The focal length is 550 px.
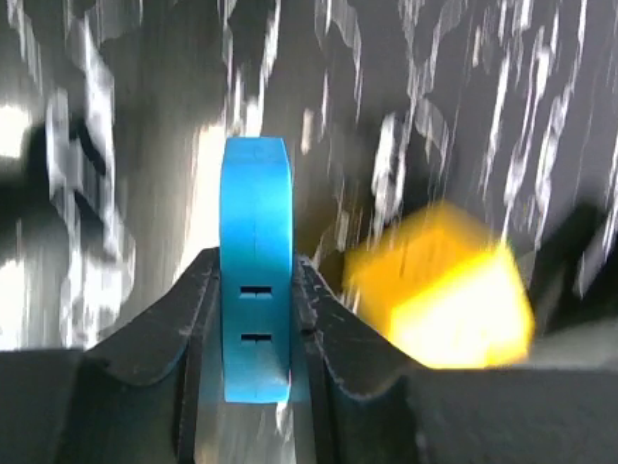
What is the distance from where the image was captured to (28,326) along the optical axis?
0.19m

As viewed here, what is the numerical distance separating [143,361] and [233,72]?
16.6cm

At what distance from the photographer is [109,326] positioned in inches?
8.20

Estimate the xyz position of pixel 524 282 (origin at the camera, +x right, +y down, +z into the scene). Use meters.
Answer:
(0.121, 0.028, 0.323)

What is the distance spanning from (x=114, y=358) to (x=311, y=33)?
0.20m

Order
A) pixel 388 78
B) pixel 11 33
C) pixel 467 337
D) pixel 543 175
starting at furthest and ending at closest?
pixel 543 175
pixel 388 78
pixel 467 337
pixel 11 33

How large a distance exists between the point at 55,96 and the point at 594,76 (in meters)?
0.40

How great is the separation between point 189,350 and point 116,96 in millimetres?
135

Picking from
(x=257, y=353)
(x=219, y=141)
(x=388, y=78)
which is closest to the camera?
(x=257, y=353)

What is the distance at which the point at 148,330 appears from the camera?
0.09 metres

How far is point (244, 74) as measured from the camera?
0.732ft

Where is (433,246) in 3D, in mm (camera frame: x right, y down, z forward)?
(55, 6, 252)

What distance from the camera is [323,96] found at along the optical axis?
9.99 inches

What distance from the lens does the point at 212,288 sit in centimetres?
11.5

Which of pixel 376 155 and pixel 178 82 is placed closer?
pixel 178 82

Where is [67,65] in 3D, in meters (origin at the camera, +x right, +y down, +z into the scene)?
(-0.082, -0.056, 0.176)

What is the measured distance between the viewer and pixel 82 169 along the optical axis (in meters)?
0.19

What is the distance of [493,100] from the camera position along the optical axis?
0.34 meters

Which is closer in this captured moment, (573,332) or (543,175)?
(573,332)

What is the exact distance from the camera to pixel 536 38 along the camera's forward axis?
0.36 meters

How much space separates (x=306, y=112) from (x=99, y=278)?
4.56 inches

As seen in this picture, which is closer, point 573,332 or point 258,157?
point 258,157

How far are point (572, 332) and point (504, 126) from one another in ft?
0.51
